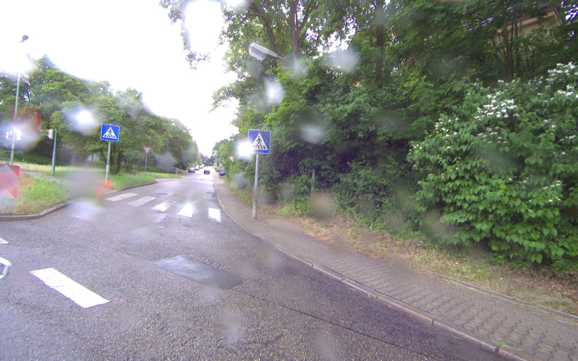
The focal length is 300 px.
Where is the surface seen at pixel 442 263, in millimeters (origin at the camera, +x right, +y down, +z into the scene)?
(3111, 1466, 6055)

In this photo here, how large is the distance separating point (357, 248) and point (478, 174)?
308cm

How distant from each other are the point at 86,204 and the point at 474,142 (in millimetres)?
11189

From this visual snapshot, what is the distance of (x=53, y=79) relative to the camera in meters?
39.0

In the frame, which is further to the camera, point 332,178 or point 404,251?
point 332,178

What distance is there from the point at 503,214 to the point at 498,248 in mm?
810

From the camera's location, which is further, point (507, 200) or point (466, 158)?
point (466, 158)

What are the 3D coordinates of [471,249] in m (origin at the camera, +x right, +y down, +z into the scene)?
(3.77, 1.22, 6.18)

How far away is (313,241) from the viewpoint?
7.85 meters

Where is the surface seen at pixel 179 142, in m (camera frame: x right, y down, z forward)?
(-24.48, -9.77, 65.77)

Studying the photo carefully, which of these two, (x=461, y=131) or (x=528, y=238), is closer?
(x=528, y=238)

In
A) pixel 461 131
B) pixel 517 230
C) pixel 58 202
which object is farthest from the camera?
pixel 58 202

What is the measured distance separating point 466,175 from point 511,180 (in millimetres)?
710

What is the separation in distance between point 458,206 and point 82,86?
147ft

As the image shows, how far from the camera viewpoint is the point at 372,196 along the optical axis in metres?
8.56

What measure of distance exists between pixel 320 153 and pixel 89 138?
1546cm

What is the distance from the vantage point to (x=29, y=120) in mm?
38016

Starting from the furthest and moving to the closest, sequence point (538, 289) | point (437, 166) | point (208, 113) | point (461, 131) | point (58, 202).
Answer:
point (208, 113)
point (58, 202)
point (437, 166)
point (461, 131)
point (538, 289)

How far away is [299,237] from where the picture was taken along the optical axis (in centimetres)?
812

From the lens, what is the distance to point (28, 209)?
23.0ft

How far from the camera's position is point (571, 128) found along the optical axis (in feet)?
15.7

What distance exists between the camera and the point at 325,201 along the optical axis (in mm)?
10721

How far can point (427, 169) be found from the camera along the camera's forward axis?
21.6 feet
